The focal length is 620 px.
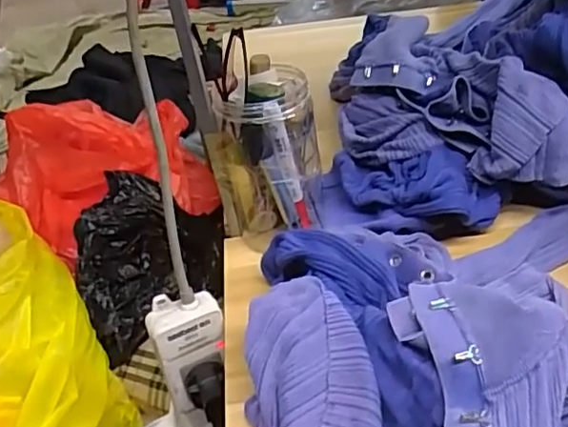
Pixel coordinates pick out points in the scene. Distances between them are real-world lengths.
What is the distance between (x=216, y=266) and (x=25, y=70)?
7.743 ft

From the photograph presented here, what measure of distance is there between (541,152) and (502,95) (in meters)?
0.06

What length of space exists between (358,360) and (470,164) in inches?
9.49

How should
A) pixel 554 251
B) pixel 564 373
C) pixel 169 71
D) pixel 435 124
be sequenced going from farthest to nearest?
pixel 169 71 → pixel 435 124 → pixel 554 251 → pixel 564 373

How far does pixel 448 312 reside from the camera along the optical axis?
395mm

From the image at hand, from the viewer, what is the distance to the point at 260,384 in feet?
1.36

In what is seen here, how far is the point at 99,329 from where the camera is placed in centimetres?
66.7

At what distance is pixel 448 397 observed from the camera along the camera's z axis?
37.5 cm

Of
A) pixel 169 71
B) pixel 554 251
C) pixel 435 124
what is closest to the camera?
pixel 554 251

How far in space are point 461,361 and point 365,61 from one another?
0.38m

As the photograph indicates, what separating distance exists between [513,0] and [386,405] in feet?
1.81

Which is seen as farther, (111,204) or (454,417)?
(111,204)

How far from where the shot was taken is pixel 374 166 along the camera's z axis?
0.62m

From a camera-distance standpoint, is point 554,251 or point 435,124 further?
point 435,124

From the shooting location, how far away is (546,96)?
507 millimetres

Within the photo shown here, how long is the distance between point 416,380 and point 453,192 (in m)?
0.19

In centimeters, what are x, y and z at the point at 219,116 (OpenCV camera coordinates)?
(-5.3, -8.1, 51.2)

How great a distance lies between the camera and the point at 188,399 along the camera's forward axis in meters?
0.53

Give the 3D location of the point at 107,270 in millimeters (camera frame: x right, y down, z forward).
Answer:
(-194, 62, 693)

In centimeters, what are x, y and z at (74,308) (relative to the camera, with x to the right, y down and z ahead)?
(-21.3, 9.6, 64.6)

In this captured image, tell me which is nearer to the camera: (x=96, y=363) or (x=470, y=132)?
(x=470, y=132)

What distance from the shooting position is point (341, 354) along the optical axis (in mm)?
414

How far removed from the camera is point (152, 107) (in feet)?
1.55
